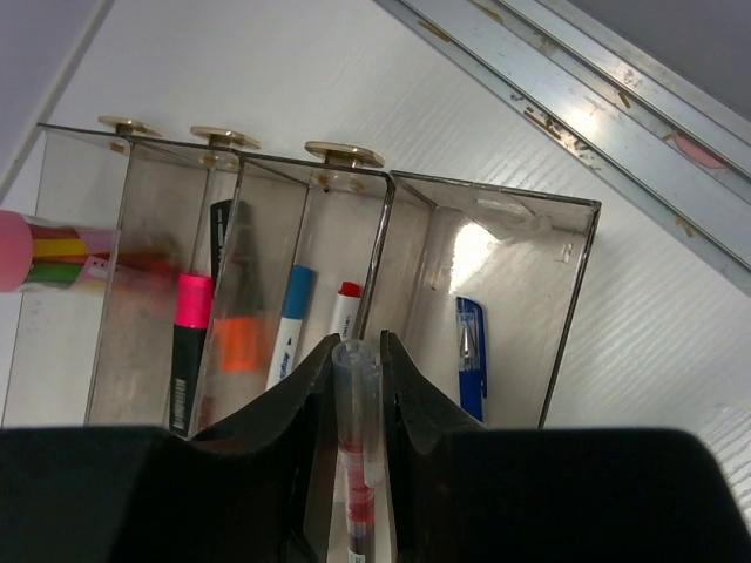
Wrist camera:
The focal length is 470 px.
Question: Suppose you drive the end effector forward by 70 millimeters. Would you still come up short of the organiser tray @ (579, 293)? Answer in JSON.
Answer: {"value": false}

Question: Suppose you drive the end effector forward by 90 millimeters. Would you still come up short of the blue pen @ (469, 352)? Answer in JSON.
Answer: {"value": false}

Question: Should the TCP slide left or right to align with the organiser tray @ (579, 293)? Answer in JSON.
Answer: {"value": "right"}

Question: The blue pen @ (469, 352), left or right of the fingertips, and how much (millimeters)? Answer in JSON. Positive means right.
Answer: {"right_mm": 52}

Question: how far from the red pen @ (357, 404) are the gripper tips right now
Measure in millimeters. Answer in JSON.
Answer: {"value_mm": 28}

